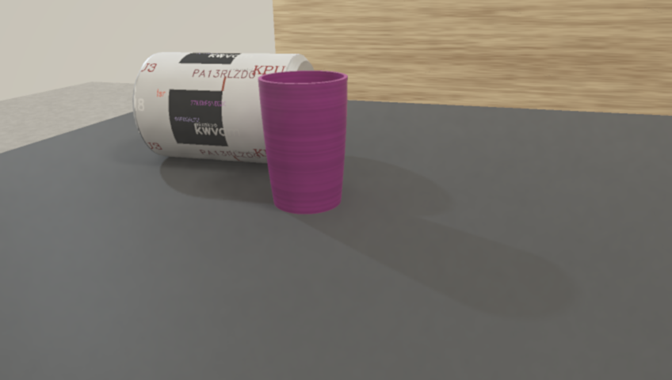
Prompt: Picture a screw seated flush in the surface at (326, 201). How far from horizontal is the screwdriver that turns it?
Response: about 5°

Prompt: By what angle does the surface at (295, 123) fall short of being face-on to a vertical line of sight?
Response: about 88°

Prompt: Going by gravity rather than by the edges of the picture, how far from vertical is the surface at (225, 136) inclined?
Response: about 17°

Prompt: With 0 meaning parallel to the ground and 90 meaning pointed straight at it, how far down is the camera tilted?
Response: about 22°

